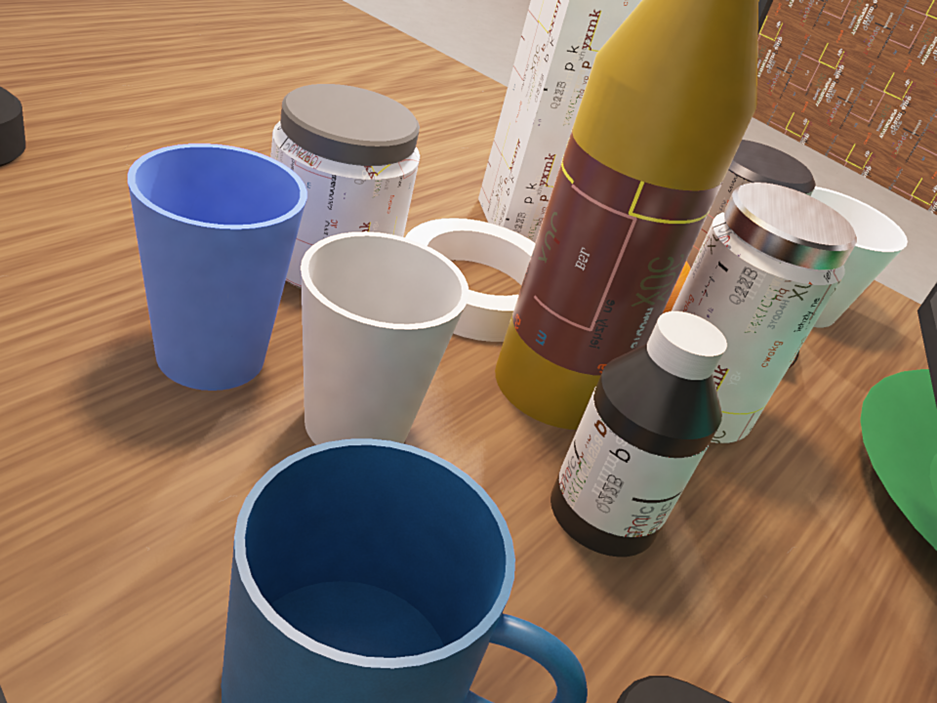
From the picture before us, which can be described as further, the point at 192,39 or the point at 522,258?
the point at 192,39

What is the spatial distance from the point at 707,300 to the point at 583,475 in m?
0.122

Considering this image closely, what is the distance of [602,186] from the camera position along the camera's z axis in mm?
374

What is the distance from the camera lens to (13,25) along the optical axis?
0.703 meters

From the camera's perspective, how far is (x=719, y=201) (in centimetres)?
50.3

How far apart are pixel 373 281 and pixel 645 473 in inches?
6.24

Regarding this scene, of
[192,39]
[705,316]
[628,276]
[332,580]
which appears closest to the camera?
[332,580]

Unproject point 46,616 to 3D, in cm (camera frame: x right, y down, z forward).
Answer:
(-15.6, 9.8, 30.3)

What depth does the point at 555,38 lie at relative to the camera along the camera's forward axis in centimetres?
51.1

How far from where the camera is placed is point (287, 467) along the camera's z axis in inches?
10.83

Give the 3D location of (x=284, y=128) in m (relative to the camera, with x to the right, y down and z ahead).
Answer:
(-0.102, -0.123, 0.453)

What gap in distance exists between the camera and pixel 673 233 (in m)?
0.382

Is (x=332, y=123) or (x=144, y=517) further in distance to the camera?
(x=332, y=123)

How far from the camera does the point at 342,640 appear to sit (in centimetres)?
31.8

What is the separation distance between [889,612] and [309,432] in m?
0.297

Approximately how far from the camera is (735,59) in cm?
34.2

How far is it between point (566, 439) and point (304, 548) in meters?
0.178
